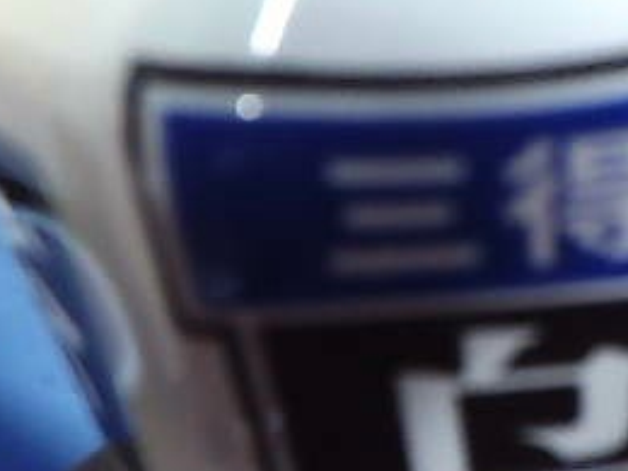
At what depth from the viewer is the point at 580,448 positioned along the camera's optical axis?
0.056 m

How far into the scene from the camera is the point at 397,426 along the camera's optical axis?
0.183 ft

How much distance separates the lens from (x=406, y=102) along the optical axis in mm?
48

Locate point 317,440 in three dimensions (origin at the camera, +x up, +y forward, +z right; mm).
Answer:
(-10, 57, 0)

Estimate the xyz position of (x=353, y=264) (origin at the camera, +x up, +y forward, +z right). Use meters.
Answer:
(-0.001, 0.051, 0.002)

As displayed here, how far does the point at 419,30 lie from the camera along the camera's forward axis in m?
0.048

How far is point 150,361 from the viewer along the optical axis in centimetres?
5.8

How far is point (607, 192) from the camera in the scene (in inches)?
1.93

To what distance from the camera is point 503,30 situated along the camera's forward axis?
48 mm

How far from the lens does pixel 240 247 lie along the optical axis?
2.06 inches

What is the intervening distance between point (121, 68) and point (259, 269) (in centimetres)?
1.1

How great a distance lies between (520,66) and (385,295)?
1.3 cm

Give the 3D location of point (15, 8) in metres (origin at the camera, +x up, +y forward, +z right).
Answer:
(0.011, 0.056, -0.015)

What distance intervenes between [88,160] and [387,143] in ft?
0.048

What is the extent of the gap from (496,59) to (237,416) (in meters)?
0.023

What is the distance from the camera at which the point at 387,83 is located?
4.9 centimetres
